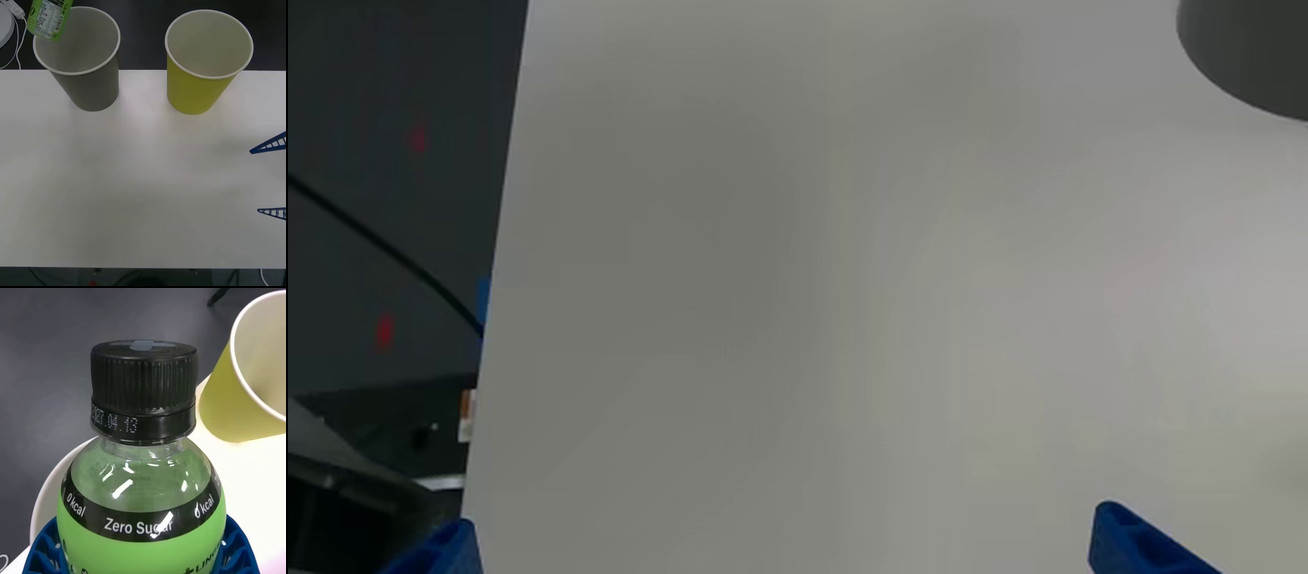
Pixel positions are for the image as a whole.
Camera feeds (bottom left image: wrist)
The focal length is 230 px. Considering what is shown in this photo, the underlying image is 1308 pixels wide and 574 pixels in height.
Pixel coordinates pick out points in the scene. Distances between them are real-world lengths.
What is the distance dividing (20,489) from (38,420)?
34.7cm

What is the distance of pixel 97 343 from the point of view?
4.399ft

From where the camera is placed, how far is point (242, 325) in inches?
13.59

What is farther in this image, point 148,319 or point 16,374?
point 148,319

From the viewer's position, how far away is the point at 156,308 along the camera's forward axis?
1428 millimetres

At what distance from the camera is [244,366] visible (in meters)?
0.478

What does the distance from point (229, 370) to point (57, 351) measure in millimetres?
1218

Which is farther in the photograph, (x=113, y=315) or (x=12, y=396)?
(x=113, y=315)

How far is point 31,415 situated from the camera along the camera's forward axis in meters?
1.207

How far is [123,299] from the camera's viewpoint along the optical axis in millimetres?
1430

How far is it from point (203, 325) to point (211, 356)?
21.1 centimetres

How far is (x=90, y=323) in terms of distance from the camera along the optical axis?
1.373m

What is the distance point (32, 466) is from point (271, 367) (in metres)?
1.091

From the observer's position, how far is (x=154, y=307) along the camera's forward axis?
1.428 m

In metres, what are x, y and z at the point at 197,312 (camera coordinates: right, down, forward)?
(0.338, -0.738, 1.443)

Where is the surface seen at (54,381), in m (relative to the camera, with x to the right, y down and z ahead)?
(-0.484, -0.267, 1.265)

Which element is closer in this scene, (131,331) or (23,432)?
(23,432)

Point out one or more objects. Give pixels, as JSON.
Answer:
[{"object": "small clear green plastic bottle", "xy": [144, 518]}]
